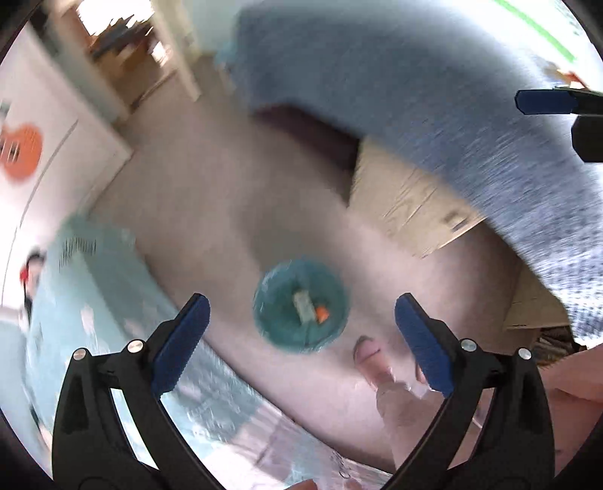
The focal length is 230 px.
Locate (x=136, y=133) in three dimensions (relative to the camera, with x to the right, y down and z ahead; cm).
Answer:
(-119.8, -76.0, 121.0)

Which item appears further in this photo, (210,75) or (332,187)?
(210,75)

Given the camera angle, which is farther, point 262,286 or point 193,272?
point 193,272

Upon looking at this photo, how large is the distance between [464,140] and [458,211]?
0.285m

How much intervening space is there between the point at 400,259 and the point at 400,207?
0.897 ft

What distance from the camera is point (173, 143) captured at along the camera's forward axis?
1.103 m

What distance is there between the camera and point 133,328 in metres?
0.467

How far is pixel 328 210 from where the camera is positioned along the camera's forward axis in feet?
2.874

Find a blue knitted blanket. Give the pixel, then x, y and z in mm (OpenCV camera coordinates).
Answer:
(452, 106), at (168, -152, 191)

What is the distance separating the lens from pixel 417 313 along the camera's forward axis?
0.088 metres

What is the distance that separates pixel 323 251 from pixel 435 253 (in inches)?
17.74

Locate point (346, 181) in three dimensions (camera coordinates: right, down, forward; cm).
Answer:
(17.0, -23.7, 90.5)

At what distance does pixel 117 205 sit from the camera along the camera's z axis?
3.353 feet

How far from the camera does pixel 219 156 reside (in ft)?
3.318

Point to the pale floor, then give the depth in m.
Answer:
(211, 211), 0.922 m

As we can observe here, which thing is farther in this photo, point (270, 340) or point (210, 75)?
point (210, 75)

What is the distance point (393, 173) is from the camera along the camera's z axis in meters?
0.505

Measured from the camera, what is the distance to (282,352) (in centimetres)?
73.7

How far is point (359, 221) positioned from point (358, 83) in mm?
634
